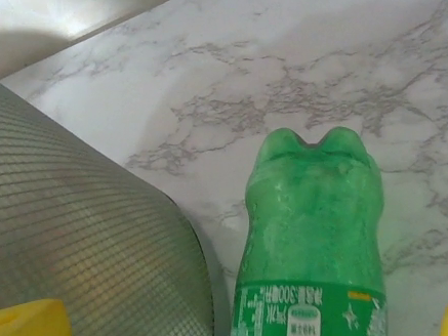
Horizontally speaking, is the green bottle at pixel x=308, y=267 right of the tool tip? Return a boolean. True
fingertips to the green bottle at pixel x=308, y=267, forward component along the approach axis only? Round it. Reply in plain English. Moving straight along its axis, the tool tip reaches the level of the green bottle at pixel x=308, y=267 after 5 cm.
